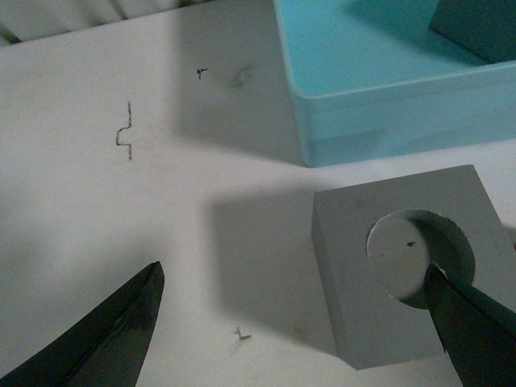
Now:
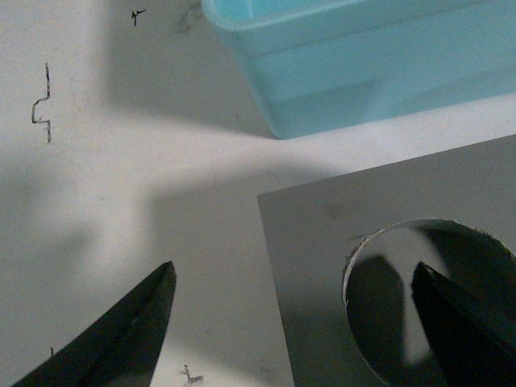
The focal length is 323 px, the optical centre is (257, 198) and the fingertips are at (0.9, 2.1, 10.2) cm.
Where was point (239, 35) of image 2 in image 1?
[308, 100]
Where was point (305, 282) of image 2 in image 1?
[344, 242]
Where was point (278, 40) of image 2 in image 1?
[329, 105]
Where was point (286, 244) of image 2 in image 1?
[331, 220]
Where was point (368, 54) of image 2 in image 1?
[379, 115]
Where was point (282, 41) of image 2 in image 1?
[331, 105]
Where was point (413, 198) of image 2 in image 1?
[406, 197]
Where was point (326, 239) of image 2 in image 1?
[356, 218]
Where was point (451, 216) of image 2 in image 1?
[428, 208]
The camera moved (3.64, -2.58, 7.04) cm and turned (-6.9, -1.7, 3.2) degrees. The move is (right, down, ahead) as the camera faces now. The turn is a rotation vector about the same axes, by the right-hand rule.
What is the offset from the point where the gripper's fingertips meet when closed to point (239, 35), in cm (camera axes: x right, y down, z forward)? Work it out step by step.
Same point in image 1: (308, 100)
Lens distortion: small
Corrected for the turn = (308, 100) rotated by (6.9, 1.7, -3.2) degrees = (314, 52)
Parallax in x = 314 - 239 = 75 px
Pixels from centre = 314 - 257 = 57 px
Depth = (focal length * move right - pixels from centre * move ahead) / parallax = (323 * 3.64 - 57 * 7.04) / 75 = (1175.72 - 401.28) / 75 = 774.44 / 75 = 10.3 cm
Right of the camera = (x - centre x) * depth / focal length = (239 - 257) * 10.3 / 323 = -0.6 cm
Down from the camera = (y - centre y) * depth / focal length = (35 - 198) * 10.3 / 323 = -5.2 cm
From the fingertips = (right, down, depth) - fingertips = (-0.6, -5.2, 10.3) - (0.9, 2.1, 10.2) = (-1.5, -7.3, 0.1) cm
Between the fingers? no
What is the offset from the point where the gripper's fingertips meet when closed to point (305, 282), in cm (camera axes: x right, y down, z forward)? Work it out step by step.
Same point in image 1: (344, 242)
Lens distortion: small
Corrected for the turn = (344, 242) rotated by (6.9, 1.7, -3.2) degrees = (355, 198)
Parallax in y = 198 - 282 = -84 px
Pixels from centre = 198 - 198 = 0 px
Depth = (focal length * move down - pixels from centre * move ahead) / parallax = (323 * (-2.58) - 0 * 7.04) / (-84) = (-833.34 - 0) / (-84) = -833.34 / (-84) = 9.9 cm
Right of the camera = (x - centre x) * depth / focal length = (305 - 257) * 9.9 / 323 = 1.5 cm
Down from the camera = (y - centre y) * depth / focal length = (282 - 198) * 9.9 / 323 = 2.6 cm
From the fingertips = (right, down, depth) - fingertips = (1.5, 2.6, 9.9) - (0.9, 2.1, 10.2) = (0.6, 0.5, -0.3) cm
Between the fingers? yes
